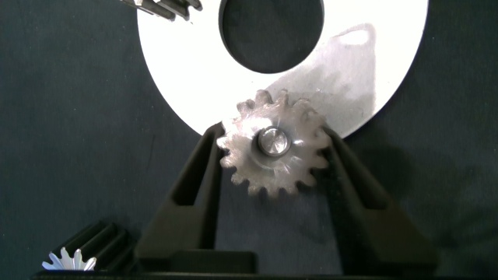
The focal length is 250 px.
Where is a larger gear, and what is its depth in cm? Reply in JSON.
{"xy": [272, 148], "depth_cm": 10.3}
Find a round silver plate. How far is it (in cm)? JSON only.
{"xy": [179, 85], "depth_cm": 13.7}
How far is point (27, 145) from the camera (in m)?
0.17
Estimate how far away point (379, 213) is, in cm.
7.5
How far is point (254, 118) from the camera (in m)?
0.10
